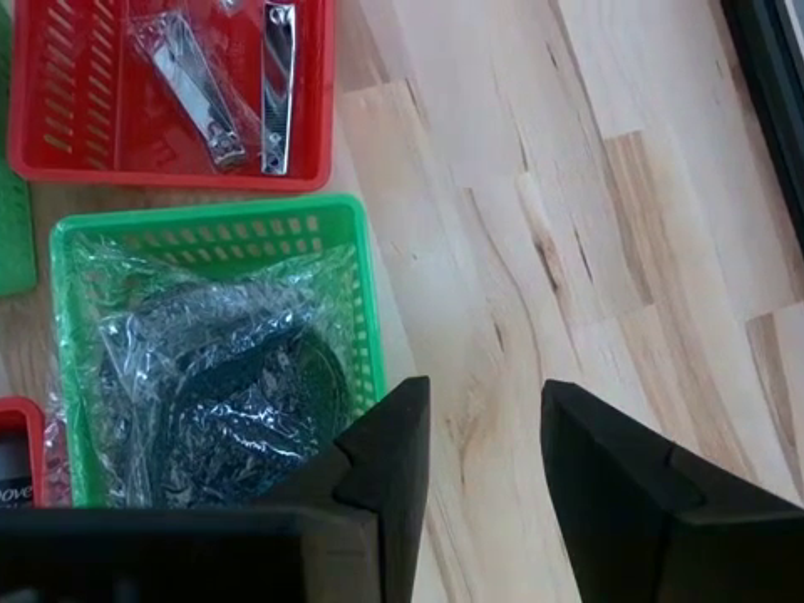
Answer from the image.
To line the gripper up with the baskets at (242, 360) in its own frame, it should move 8.2 centimeters left and 3.4 centimeters down.
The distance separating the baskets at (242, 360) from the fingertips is 12.2 centimeters.
